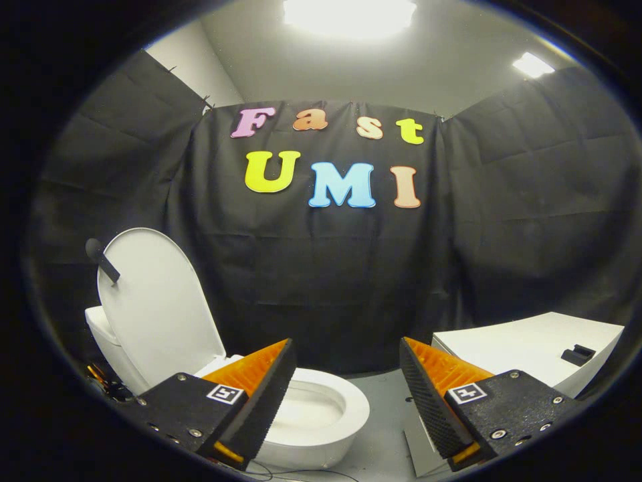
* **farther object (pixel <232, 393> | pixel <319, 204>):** pixel <319, 204>
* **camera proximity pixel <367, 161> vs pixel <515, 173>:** pixel <515, 173>
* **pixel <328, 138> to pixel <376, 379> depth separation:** 28.7 cm
